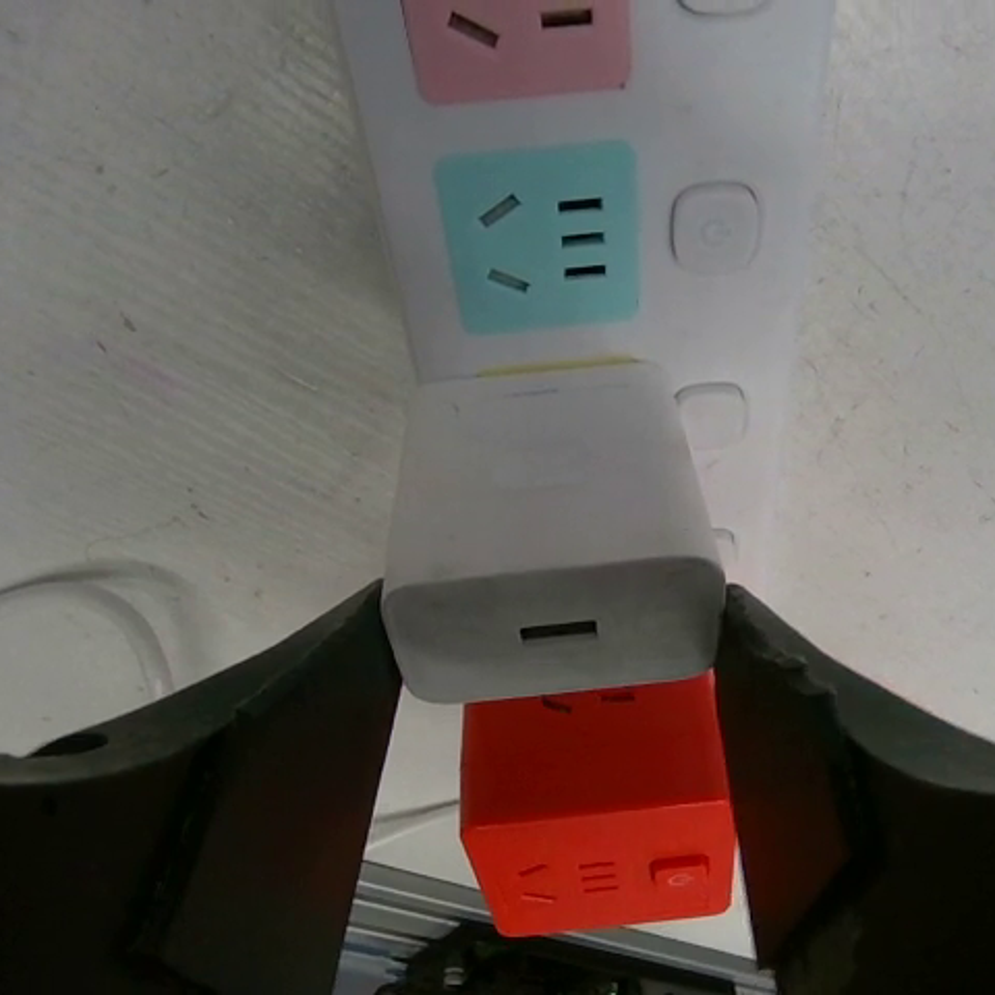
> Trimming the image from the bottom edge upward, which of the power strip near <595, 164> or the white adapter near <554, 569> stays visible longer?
the power strip
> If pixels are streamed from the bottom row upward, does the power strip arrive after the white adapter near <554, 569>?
yes
